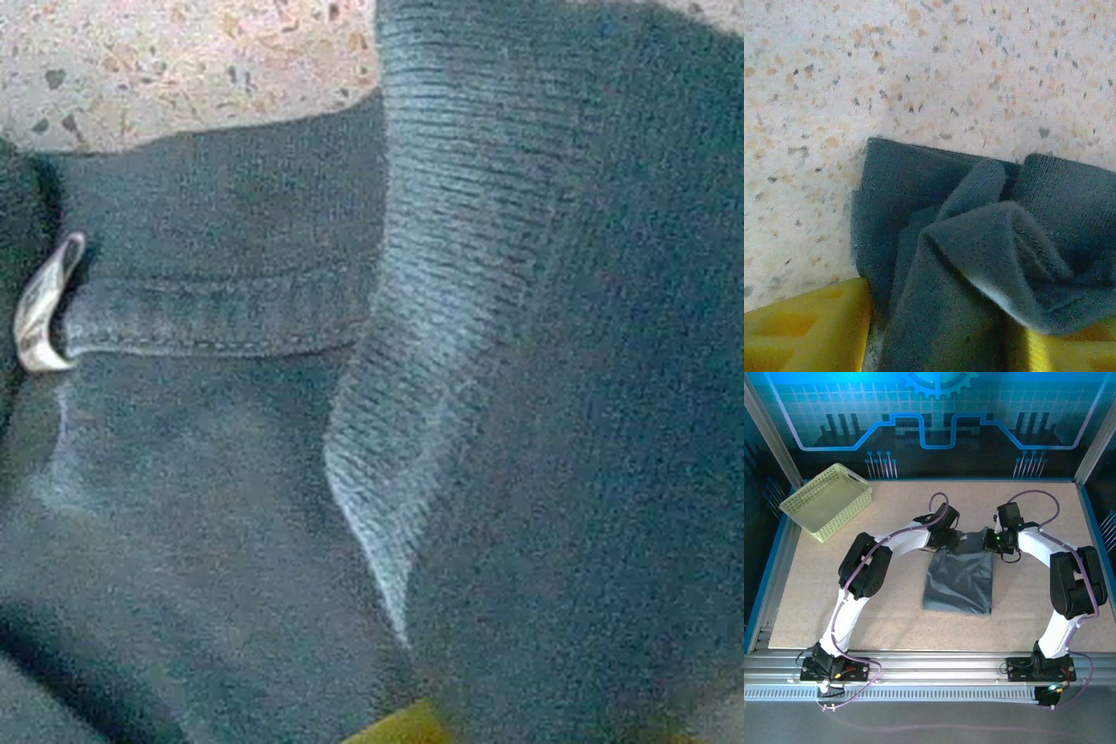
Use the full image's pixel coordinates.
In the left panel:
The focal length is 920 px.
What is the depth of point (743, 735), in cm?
13.0
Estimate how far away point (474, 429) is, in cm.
7.6
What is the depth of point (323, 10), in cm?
14.5
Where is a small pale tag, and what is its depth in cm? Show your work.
Position in the image: (45, 300)
Opposite edges: (39, 373), (52, 253)
Size in the image = sqrt((52 - 39)**2 + (373 - 253)**2) = 121 px
Actual size ~ 2.1 cm
Distance from the camera = focal length * actual size / size in the image = 920 * 2.1 / 121 = 16.0 cm
